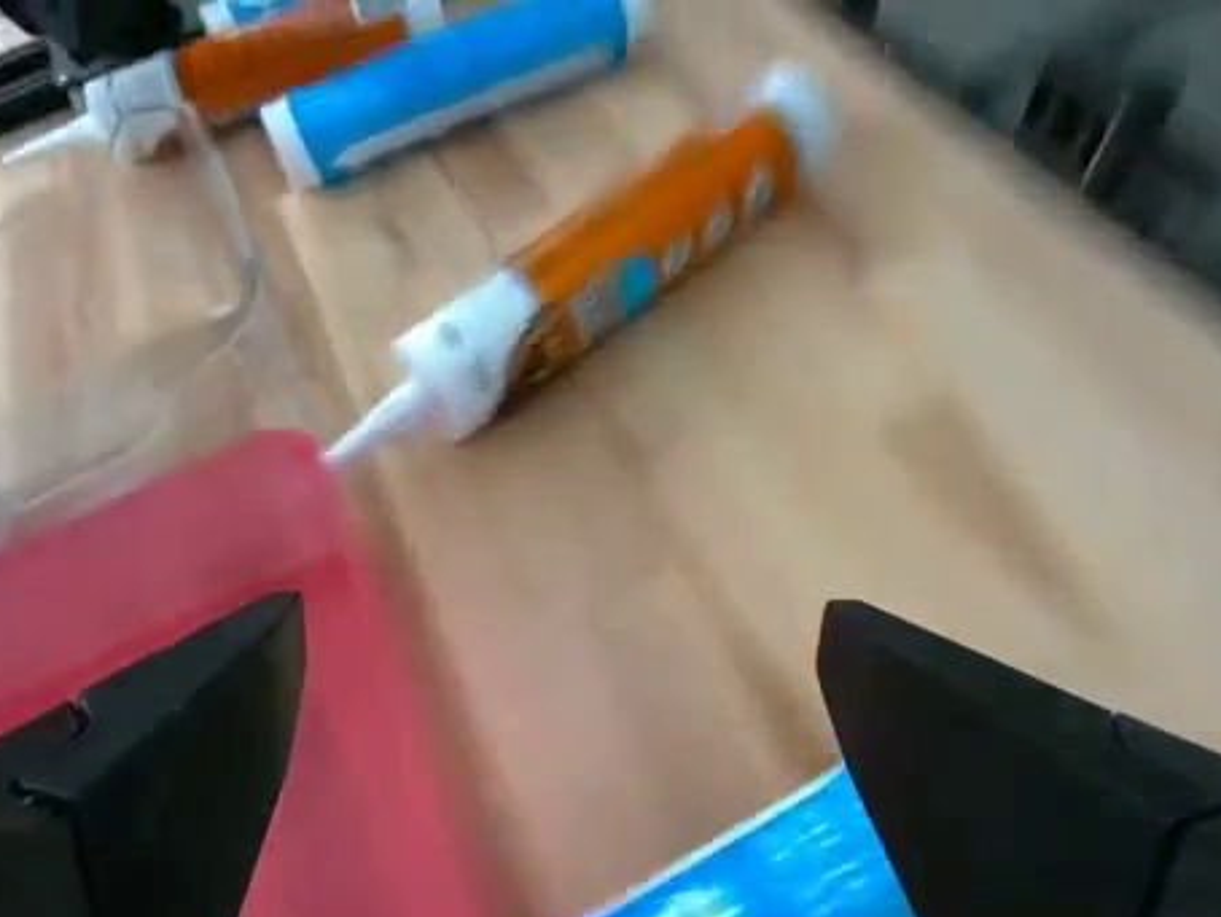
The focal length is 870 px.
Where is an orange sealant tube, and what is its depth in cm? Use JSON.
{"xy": [579, 283], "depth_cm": 36.6}
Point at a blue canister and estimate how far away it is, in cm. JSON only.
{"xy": [536, 44], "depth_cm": 47.6}
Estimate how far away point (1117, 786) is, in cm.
6.2
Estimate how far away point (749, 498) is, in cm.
34.0
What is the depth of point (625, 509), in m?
0.349
